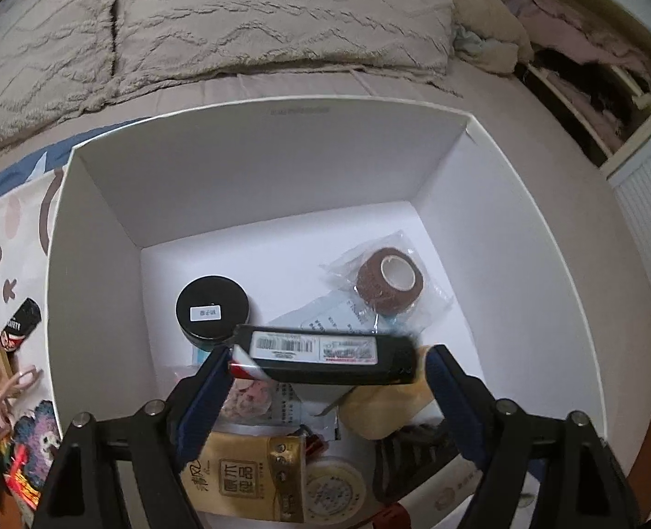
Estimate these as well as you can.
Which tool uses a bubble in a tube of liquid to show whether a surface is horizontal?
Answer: A spirit level
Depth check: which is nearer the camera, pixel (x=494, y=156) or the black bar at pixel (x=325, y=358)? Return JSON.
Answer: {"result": "black bar at pixel (x=325, y=358)"}
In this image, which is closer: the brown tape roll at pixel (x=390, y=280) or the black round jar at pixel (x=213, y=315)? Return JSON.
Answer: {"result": "black round jar"}
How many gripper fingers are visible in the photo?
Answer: Two
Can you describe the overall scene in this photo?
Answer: A black two-fingered gripper holds a dark, narrow item with a white barcode label over an open white box. Inside the box are assorted small things, including a black-lidded jar, a brown roll in a clear bag and a gold-coloured package. The surroundings include a beige surface, quilted fabric at the top and a few colourful items to the left.
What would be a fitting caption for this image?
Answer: Gripper holding a dark item over a white box
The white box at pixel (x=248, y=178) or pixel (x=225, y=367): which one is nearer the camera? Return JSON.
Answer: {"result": "pixel (x=225, y=367)"}
